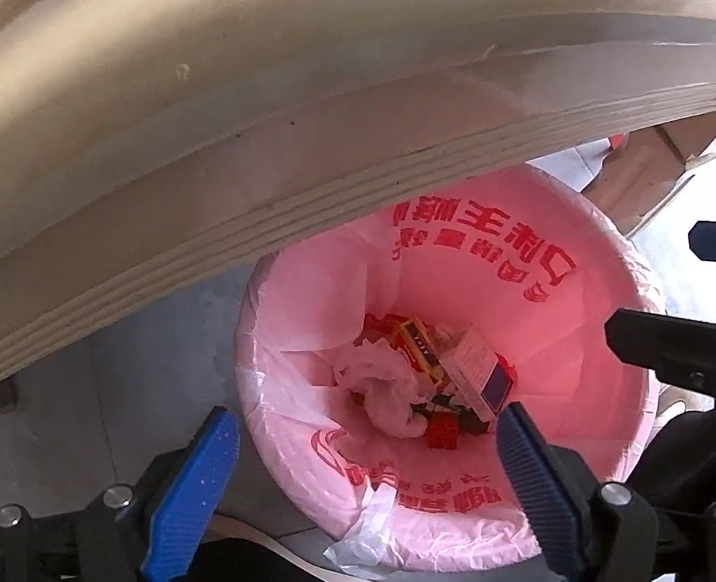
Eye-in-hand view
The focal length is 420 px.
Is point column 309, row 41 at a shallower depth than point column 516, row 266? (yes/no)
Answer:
yes
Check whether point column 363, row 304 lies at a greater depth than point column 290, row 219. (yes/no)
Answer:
yes
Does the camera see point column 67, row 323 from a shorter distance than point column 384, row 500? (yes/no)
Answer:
yes
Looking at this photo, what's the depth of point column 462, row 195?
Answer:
around 11.5 inches
